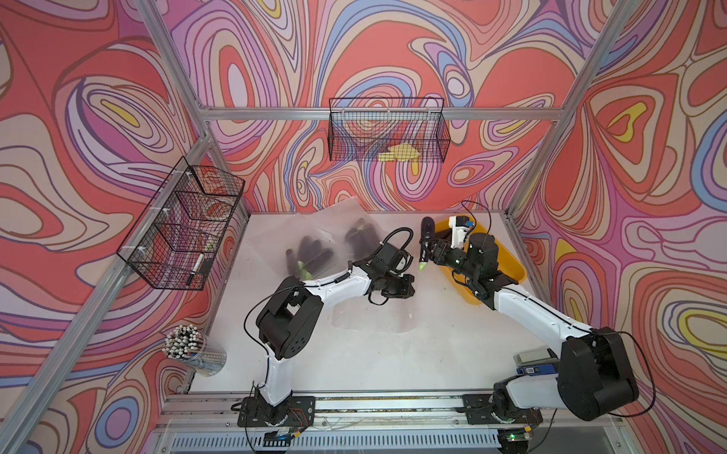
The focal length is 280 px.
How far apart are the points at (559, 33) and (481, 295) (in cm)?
76.0
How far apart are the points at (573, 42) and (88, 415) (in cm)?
147.5
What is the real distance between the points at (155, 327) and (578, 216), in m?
1.267
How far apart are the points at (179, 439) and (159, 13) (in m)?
1.095
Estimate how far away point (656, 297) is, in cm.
63.6
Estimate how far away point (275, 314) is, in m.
0.518
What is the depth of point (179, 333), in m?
0.701
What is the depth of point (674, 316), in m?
0.604
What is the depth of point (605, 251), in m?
0.765
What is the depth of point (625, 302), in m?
0.705
